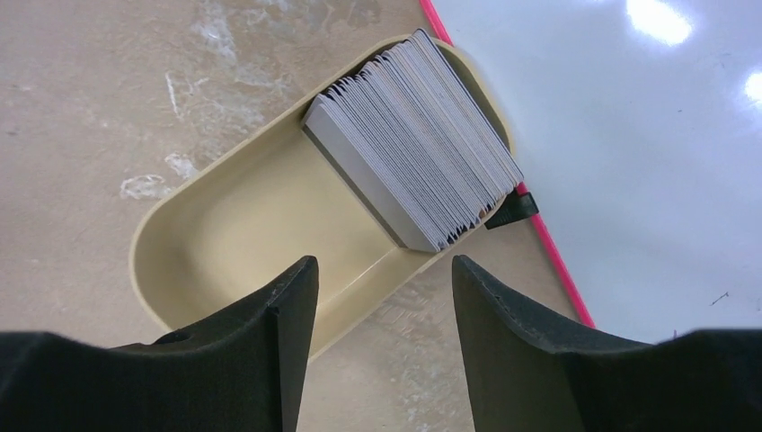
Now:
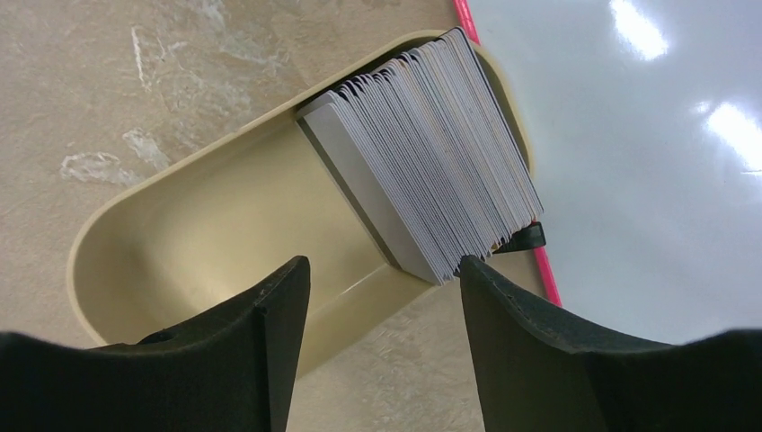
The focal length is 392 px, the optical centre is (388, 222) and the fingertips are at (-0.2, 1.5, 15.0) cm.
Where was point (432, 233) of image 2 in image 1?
[423, 206]
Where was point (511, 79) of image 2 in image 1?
[482, 68]
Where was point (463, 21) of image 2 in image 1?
[434, 25]
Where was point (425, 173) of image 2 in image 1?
[408, 153]
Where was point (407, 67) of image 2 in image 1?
[380, 67]
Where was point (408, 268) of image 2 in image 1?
[411, 245]
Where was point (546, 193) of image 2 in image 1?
[530, 163]
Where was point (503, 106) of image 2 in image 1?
[471, 88]
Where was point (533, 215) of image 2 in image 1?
[513, 180]
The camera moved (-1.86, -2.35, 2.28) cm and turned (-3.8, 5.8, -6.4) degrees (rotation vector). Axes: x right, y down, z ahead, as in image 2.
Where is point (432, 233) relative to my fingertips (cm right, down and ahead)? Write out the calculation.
Match in image 1: (423, 206)
Lens distortion: small
With the camera's turn undone = (423, 206) rotated by (3.8, -5.8, 6.4) degrees = (386, 182)
Parallax in y = 182 − 233 = -51 px
Pixels from centre = 182 − 222 = -40 px
Depth = (focal length × move down − pixels from centre × move ahead) ÷ parallax = (392 × (-2.35) − (-40) × 2.28) ÷ (-51) = (-921.2 − (-91.2)) ÷ (-51) = -830 ÷ (-51) = 16.3 cm
Right of the camera = (x − centre x) × depth ÷ focal length = (432 − 388) × 16.3 ÷ 392 = 1.8 cm
Down from the camera = (y − centre y) × depth ÷ focal length = (233 − 222) × 16.3 ÷ 392 = 0.5 cm
From the fingertips = (right, down, depth) − fingertips = (1.8, 0.5, 16.3) − (-0.2, 1.5, 15.0) = (2.0, -1.0, 1.3) cm
Is that point where the fingertips would close? no
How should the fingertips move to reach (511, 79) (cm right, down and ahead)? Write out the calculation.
Match in image 1: (482, 68)
Lens distortion: small
With the camera's turn undone = (482, 68) rotated by (3.8, -5.8, 6.4) degrees = (461, 50)
Parallax in x = 461 − 511 = -50 px
Pixels from centre = 461 − 388 = 73 px
Depth = (focal length × move right − pixels from centre × move ahead) ÷ parallax = (392 × (-1.86) − 73 × 2.28) ÷ (-50) = (-729.12 − 166.44) ÷ (-50) = -895.56 ÷ (-50) = 17.9 cm
Right of the camera = (x − centre x) × depth ÷ focal length = (511 − 388) × 17.9 ÷ 392 = 5.6 cm
Down from the camera = (y − centre y) × depth ÷ focal length = (79 − 222) × 17.9 ÷ 392 = -6.5 cm
From the fingertips = (right, down, depth) − fingertips = (5.6, -6.5, 17.9) − (-0.2, 1.5, 15.0) = (5.8, -8.0, 2.9) cm
Is that point where the fingertips would close? no
